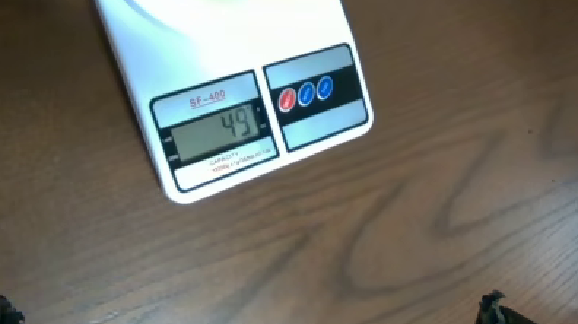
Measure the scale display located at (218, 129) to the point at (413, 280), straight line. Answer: around 18.5cm
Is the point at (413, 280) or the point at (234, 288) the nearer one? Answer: the point at (234, 288)
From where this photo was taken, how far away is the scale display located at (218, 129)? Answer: around 27.8cm
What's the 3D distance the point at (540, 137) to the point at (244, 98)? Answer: around 28.9cm
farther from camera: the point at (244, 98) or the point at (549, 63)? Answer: the point at (549, 63)
